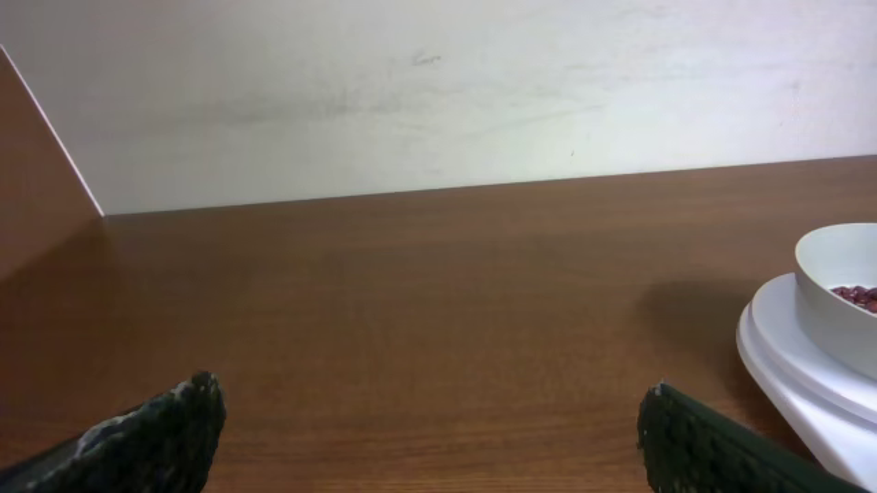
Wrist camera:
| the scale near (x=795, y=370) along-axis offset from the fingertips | 130 mm |
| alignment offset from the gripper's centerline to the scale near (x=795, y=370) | right 208 mm and down 106 mm |
